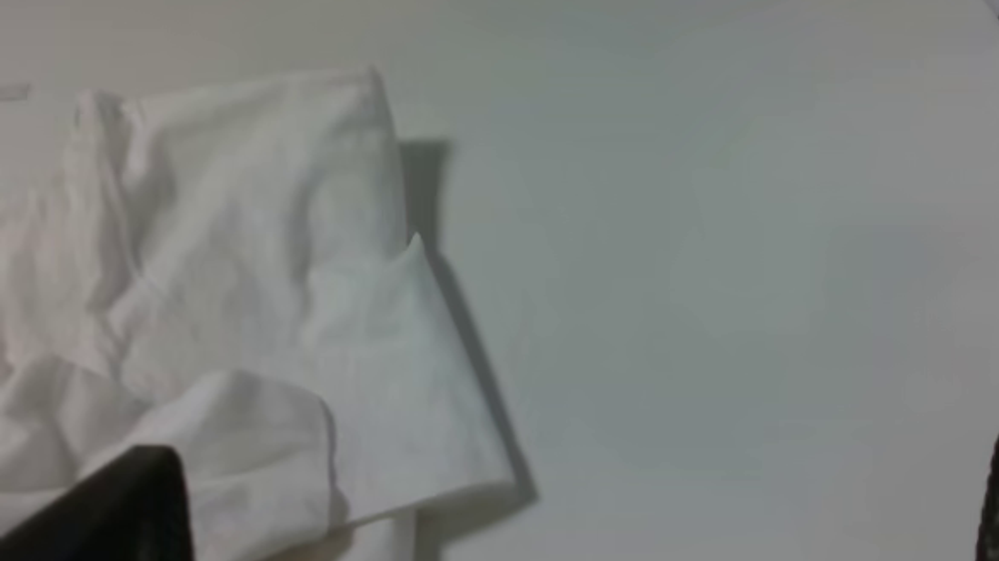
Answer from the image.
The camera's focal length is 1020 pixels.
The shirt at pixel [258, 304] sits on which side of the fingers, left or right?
left
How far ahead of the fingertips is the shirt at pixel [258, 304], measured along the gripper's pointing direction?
Still 31.5 centimeters.
